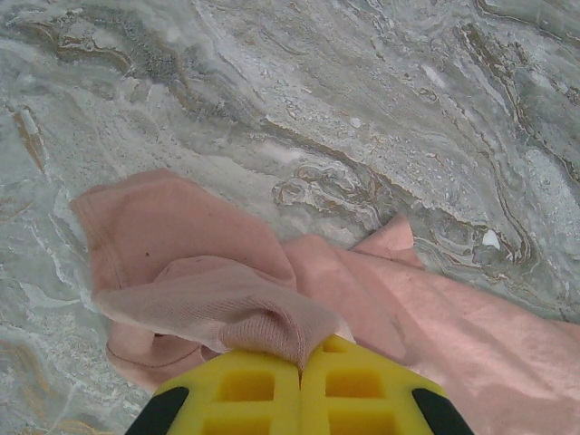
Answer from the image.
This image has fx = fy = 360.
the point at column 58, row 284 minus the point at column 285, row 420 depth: 186 millimeters
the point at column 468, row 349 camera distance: 302 millimeters
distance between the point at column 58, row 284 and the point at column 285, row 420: 246 millimeters
